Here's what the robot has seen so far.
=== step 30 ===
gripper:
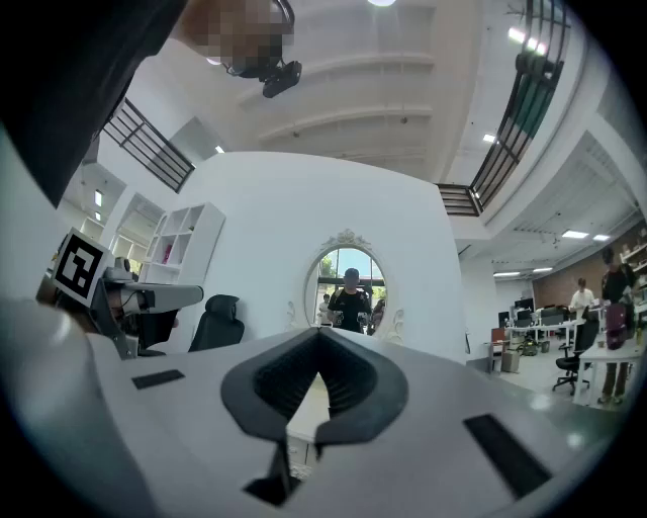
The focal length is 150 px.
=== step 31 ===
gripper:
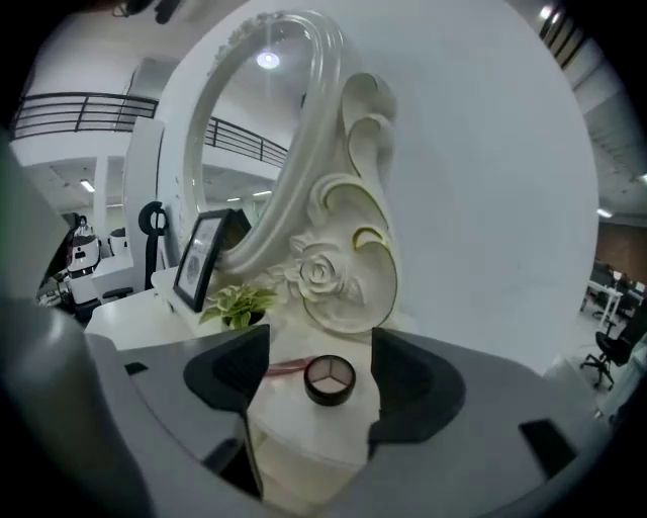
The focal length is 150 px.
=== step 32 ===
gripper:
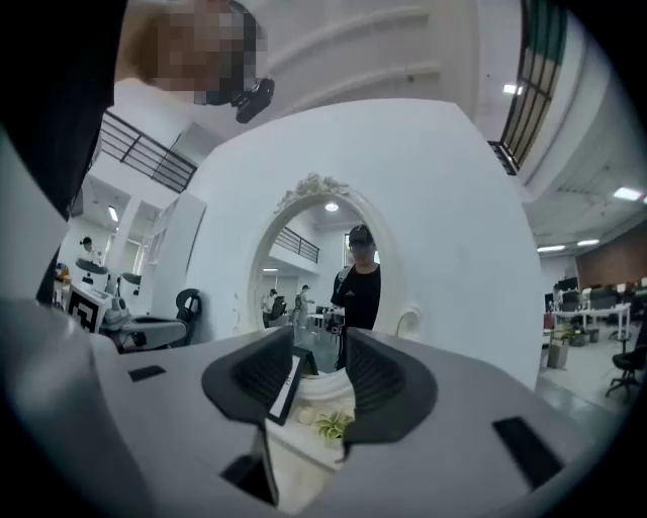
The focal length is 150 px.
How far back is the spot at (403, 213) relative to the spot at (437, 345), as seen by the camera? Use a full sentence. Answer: Along the depth axis, the spot at (403, 213) lies beyond the spot at (437, 345) by 11.5 centimeters.
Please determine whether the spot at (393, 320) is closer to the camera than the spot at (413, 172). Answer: Yes.
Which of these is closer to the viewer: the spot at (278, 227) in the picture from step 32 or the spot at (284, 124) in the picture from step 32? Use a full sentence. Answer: Of the spot at (284, 124) in the picture from step 32 and the spot at (278, 227) in the picture from step 32, the one nearer the lens is the spot at (278, 227) in the picture from step 32.
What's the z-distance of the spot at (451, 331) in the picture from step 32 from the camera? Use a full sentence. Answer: The spot at (451, 331) in the picture from step 32 is at a depth of 26.4 centimeters.
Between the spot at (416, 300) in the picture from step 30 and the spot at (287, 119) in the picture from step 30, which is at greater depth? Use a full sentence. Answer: Ranking the spot at (416, 300) in the picture from step 30 and the spot at (287, 119) in the picture from step 30 by depth, the farther comes out as the spot at (287, 119) in the picture from step 30.
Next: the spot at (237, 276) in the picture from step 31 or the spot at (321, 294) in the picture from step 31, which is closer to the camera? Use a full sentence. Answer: Looking at the spot at (237, 276) in the picture from step 31 and the spot at (321, 294) in the picture from step 31, what sits nearer the lens is the spot at (321, 294) in the picture from step 31.
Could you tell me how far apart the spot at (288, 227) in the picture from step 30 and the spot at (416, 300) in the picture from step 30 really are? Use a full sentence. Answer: The real-world distance between the spot at (288, 227) in the picture from step 30 and the spot at (416, 300) in the picture from step 30 is approximately 95.6 centimeters.
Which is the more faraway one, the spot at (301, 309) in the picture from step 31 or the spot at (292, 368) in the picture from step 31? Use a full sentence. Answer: In terms of distance to the camera, between the spot at (301, 309) in the picture from step 31 and the spot at (292, 368) in the picture from step 31 the larger belongs to the spot at (301, 309) in the picture from step 31.
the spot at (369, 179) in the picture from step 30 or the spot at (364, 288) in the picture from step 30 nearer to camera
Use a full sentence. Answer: Of the spot at (369, 179) in the picture from step 30 and the spot at (364, 288) in the picture from step 30, nearest the camera position is the spot at (364, 288) in the picture from step 30.
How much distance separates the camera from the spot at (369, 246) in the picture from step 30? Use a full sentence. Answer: The distance from the camera to the spot at (369, 246) in the picture from step 30 is 85.2 centimeters.
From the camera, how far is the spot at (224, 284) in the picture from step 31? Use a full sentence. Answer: The distance between the lens and the spot at (224, 284) in the picture from step 31 is 26.9 centimeters.
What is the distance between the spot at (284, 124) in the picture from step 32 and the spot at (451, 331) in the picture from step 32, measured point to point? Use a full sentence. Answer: In the real scene, the spot at (284, 124) in the picture from step 32 and the spot at (451, 331) in the picture from step 32 are separated by 149.6 centimeters, point to point.
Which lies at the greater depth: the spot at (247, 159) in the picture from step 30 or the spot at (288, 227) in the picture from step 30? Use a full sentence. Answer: Of the pair the spot at (247, 159) in the picture from step 30 and the spot at (288, 227) in the picture from step 30, the one farther out is the spot at (247, 159) in the picture from step 30.
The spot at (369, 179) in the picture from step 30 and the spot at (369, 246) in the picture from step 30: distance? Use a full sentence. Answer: The distance from the spot at (369, 179) in the picture from step 30 to the spot at (369, 246) in the picture from step 30 is 60.0 centimeters.
